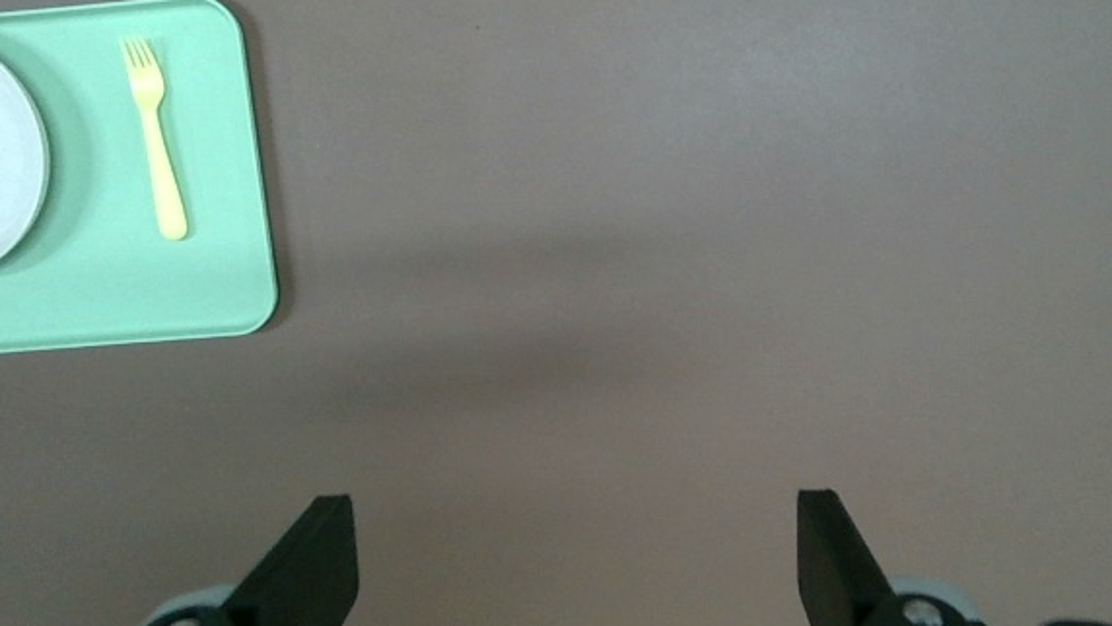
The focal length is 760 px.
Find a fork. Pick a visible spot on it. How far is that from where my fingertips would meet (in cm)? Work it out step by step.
Where the fingertips would meet: pixel (577, 502), depth ≈ 16.4 cm
Fork: pixel (156, 139), depth ≈ 58.4 cm
Ahead = object depth - fingertip depth = 58.4 - 16.4 = 42.0 cm
Right of the fingertips ≈ -35.7 cm
Down from the fingertips ≈ -13.0 cm
Straight-line distance = √(ahead² + right² + down²) = √(42.0² + (-35.7)² + (-13.0)²) = 56.6 cm
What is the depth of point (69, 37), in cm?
57.9
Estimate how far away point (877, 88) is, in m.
0.56
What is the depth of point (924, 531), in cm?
60.2
